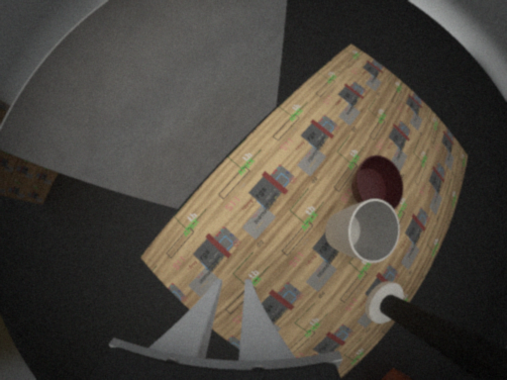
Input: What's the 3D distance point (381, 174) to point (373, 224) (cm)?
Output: 11.9 cm
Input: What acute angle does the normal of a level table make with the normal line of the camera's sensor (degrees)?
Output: 11°
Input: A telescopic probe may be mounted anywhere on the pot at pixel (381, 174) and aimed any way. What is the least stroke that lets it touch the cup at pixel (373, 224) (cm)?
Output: 0.7 cm
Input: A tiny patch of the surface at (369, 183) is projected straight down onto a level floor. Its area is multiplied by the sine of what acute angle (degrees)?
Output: 90°
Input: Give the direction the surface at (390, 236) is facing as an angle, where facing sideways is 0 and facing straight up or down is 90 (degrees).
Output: 1°
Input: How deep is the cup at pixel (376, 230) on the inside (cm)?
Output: 11.1 cm
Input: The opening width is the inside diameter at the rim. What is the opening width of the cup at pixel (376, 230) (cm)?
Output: 8.0 cm
